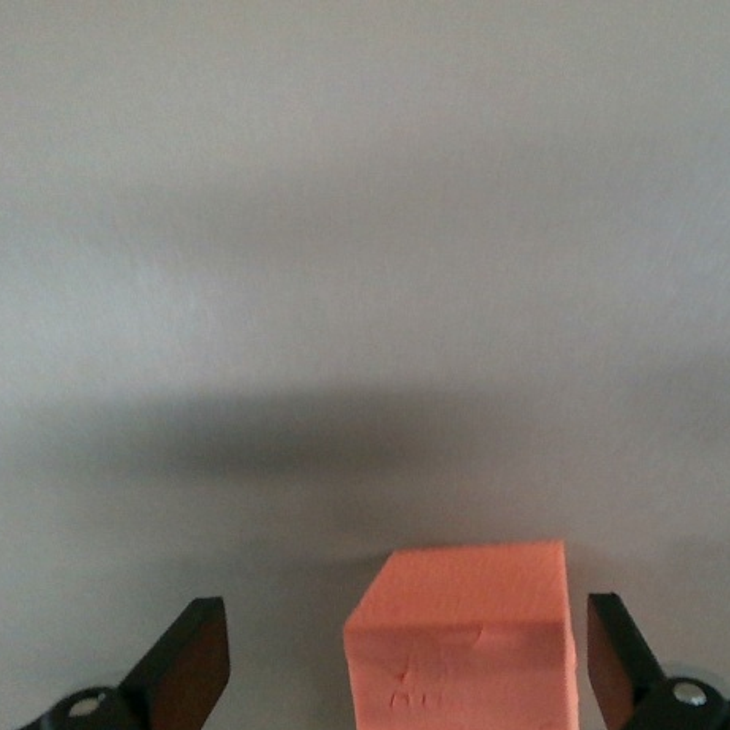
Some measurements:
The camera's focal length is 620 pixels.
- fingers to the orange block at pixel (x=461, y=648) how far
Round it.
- 1 inch
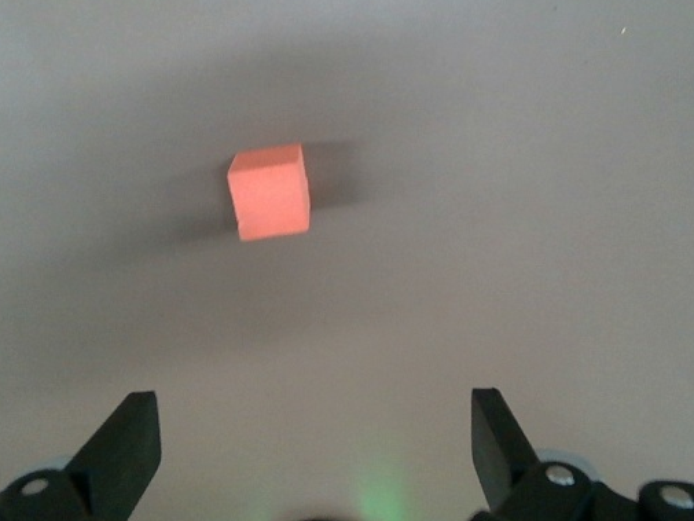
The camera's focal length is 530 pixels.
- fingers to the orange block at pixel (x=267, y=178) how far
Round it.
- 11 inches
